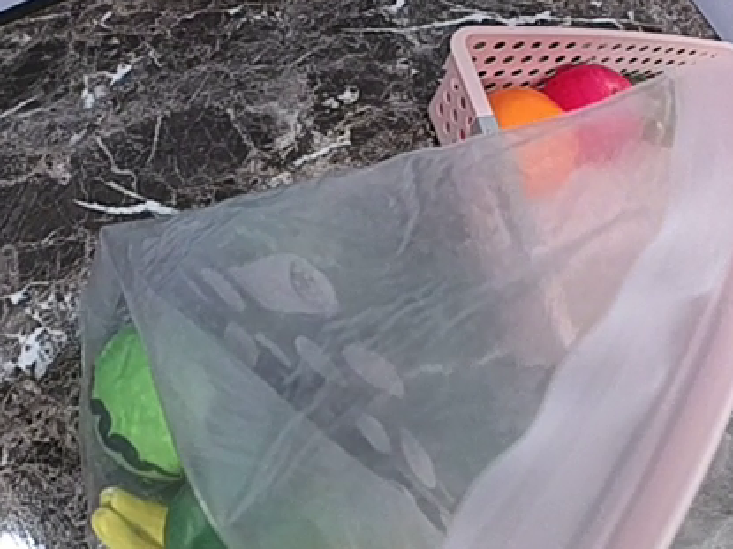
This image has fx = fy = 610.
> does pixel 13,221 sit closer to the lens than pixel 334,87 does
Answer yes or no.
Yes
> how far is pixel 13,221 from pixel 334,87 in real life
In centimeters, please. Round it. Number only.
23
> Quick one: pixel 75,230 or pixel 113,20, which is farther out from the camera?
pixel 113,20
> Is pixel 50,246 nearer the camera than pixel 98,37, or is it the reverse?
pixel 50,246
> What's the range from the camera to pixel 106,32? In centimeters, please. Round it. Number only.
38
